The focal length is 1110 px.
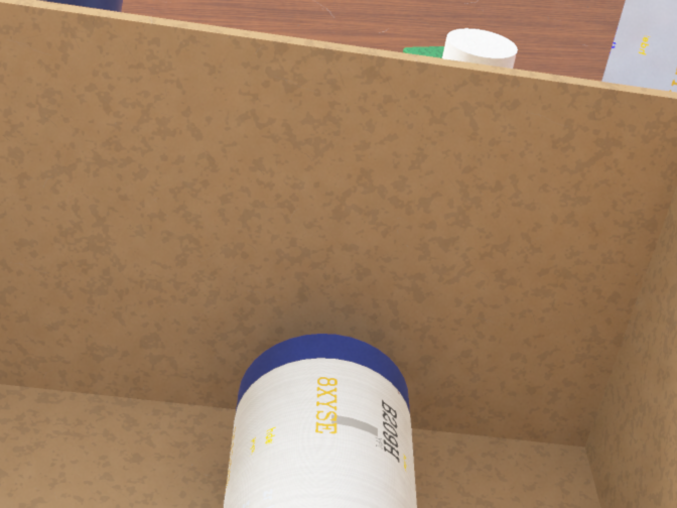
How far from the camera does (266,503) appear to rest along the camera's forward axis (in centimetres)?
34.8

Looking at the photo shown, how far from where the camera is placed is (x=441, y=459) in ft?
1.523

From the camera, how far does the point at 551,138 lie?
1.318 ft

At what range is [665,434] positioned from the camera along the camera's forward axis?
0.394 meters

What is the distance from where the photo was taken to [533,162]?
407 mm

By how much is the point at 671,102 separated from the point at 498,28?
53.8 cm

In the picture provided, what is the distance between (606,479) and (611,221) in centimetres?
10.9

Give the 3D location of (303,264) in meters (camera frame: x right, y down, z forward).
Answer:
(-0.014, 0.004, 0.432)

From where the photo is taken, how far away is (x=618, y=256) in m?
0.429

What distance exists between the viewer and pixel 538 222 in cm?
42.1

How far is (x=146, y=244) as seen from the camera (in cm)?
42.8

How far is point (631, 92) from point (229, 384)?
201mm

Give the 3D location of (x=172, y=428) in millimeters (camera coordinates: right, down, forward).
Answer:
(-68, 72, 457)

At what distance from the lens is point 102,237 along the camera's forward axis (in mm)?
426

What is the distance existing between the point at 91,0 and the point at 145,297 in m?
0.225

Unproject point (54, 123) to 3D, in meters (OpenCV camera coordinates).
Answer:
(-0.101, -0.047, 0.400)

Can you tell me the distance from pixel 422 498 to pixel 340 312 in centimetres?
8.1

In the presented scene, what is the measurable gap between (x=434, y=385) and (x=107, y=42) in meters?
0.193
